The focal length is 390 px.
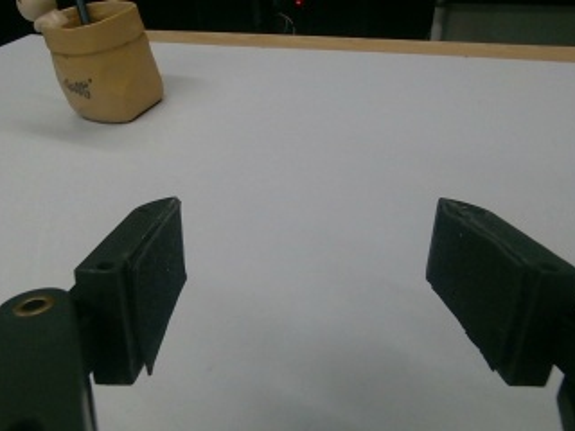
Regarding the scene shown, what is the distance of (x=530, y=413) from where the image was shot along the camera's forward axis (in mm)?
127

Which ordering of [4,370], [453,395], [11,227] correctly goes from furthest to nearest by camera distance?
[11,227], [453,395], [4,370]

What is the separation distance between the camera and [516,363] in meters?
0.076

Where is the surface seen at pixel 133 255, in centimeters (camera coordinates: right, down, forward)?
(-2.9, 0.8, 7.3)

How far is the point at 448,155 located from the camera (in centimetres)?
23.5

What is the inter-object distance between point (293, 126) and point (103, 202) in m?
0.138

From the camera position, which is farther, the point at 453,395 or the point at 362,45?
the point at 362,45

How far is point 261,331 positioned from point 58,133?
26.3cm

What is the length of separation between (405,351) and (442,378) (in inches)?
0.60

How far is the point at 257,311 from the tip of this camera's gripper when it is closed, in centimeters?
6.8

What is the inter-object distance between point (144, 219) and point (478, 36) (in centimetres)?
166.5

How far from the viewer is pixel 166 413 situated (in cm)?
13.9

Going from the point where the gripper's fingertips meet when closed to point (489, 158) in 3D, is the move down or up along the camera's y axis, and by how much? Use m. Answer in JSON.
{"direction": "up", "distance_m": 0.039}

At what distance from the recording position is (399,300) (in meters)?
0.164

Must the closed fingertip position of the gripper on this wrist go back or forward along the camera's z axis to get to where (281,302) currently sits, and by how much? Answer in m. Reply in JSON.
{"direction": "forward", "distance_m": 0.057}

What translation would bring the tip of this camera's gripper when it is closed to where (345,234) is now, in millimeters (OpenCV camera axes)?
(24, 3, 84)

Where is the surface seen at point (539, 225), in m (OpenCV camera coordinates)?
(0.119, 0.005, 0.187)

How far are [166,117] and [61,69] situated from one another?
0.279 feet

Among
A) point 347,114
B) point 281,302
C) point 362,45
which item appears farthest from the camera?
point 362,45

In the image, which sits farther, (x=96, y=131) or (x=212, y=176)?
(x=96, y=131)

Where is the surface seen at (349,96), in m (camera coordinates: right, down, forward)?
(0.049, -0.094, 0.309)

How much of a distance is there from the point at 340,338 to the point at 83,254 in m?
0.143

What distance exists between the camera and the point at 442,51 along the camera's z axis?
1.321 ft

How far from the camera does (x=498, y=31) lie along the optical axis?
1390mm

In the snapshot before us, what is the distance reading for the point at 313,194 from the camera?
222 millimetres

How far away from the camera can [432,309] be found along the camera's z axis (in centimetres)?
15.9

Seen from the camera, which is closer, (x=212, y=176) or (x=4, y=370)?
(x=4, y=370)
